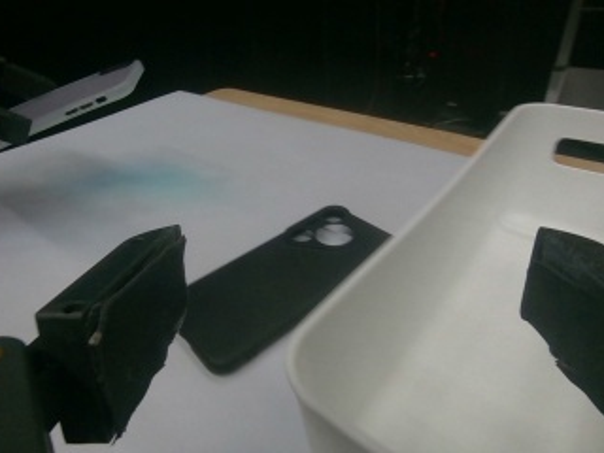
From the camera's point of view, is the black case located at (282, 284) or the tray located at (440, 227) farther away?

The black case.

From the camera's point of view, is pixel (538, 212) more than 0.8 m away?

No.

